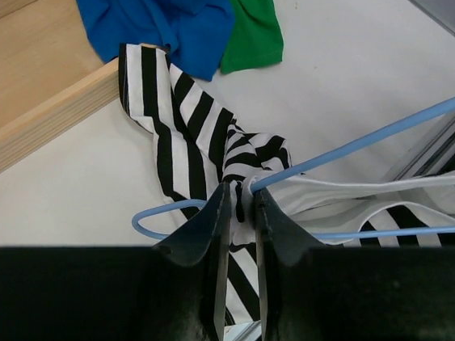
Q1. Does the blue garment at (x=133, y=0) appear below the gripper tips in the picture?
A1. no

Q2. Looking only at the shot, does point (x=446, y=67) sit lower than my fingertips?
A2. no

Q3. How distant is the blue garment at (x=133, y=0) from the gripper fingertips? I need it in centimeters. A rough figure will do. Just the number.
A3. 43

